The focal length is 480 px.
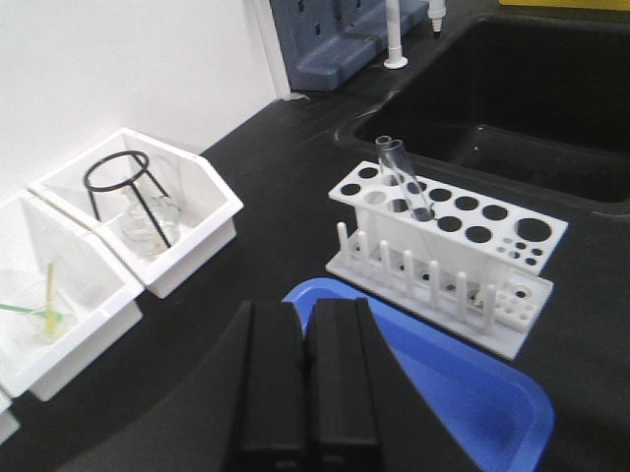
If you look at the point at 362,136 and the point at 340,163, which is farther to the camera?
the point at 362,136

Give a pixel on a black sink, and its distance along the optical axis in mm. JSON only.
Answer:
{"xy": [532, 109], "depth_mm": 1031}

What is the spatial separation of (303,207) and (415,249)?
21.8cm

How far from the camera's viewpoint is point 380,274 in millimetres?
534

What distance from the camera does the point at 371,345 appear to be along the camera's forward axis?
0.346 ft

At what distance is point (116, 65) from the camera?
2.231ft

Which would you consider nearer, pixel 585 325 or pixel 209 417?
pixel 209 417

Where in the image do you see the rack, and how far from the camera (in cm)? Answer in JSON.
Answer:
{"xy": [448, 247], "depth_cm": 46.5}

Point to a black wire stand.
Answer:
[149,208]

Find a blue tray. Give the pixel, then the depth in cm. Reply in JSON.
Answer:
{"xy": [463, 388], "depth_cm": 43.5}

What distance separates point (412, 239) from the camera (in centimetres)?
49.0

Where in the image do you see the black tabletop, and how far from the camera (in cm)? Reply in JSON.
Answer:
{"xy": [277, 167], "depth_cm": 76.6}

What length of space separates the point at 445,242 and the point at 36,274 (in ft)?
1.72

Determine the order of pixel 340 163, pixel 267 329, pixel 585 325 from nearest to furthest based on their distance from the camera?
pixel 267 329 < pixel 585 325 < pixel 340 163

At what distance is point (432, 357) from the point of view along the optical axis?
1.468 feet

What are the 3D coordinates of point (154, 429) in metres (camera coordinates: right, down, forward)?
(-0.023, 0.032, 0.074)

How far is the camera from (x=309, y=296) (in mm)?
518

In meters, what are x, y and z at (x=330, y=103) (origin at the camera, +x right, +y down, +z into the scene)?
(0.048, -0.207, 0.882)

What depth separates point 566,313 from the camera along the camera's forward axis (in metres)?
0.48

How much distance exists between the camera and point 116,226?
62.0 cm

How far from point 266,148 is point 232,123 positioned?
10.7 centimetres

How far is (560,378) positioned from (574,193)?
553 mm

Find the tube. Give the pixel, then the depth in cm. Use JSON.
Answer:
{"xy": [404, 179], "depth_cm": 52.3}
